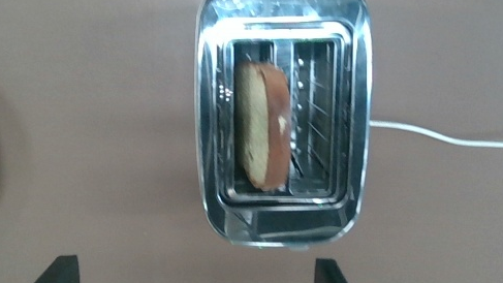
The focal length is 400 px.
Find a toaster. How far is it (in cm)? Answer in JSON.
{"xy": [300, 22], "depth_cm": 34.0}
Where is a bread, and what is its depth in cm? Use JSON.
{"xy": [262, 105], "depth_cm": 31.5}
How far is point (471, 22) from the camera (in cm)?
51.3
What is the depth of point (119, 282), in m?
0.588
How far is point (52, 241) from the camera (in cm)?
57.9
